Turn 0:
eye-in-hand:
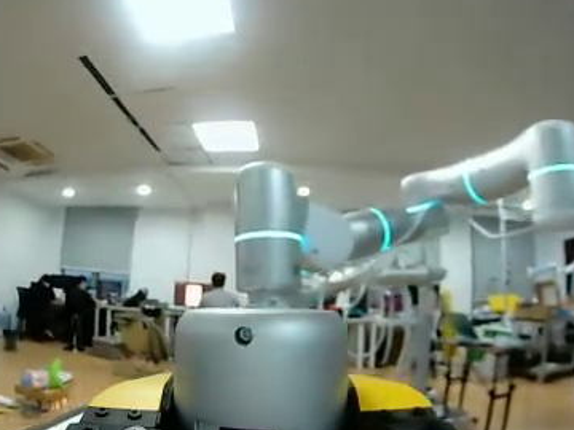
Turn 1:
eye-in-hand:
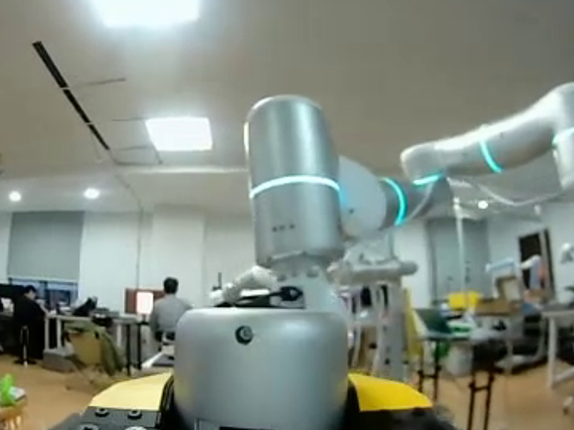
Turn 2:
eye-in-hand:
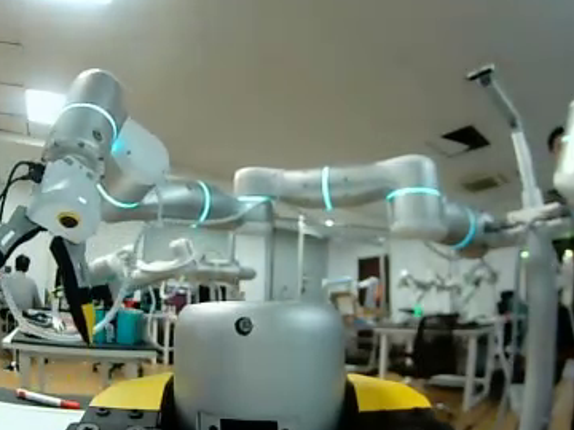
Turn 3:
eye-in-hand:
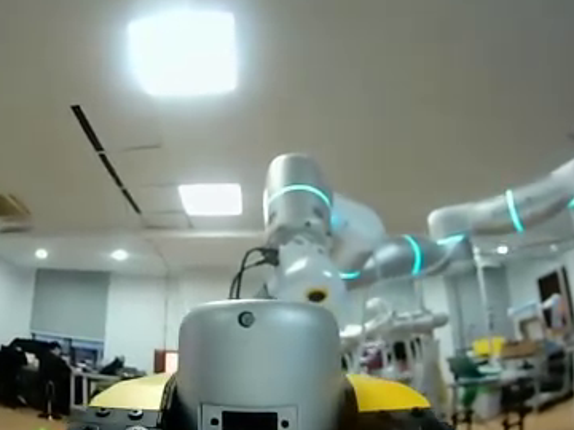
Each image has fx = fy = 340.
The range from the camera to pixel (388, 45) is 181 centimeters.
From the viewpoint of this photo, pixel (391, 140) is 270 centimeters away.
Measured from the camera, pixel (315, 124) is 250 centimeters away.
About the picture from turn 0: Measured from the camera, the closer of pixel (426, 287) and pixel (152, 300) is pixel (426, 287).
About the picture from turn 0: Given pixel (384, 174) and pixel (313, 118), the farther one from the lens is pixel (384, 174).
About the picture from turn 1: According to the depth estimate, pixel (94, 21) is 161 centimeters from the camera.
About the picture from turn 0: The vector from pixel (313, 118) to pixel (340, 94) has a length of 46 centimeters.
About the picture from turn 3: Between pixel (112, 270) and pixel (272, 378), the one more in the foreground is pixel (272, 378).
